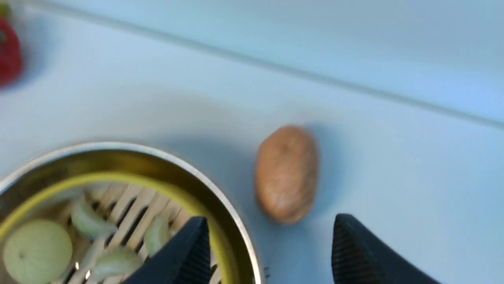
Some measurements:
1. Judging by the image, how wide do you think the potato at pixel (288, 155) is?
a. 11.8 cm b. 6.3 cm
b
